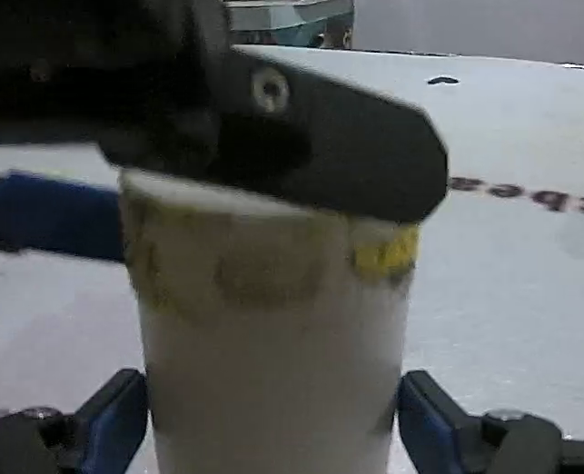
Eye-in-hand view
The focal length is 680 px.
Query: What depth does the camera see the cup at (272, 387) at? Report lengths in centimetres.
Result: 12cm
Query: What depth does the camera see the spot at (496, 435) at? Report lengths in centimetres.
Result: 9cm
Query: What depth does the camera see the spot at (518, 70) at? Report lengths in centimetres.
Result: 62cm
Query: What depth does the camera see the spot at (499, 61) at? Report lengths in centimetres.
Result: 66cm
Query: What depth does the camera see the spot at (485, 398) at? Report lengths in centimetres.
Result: 22cm
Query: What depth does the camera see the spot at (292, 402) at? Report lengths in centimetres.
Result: 12cm
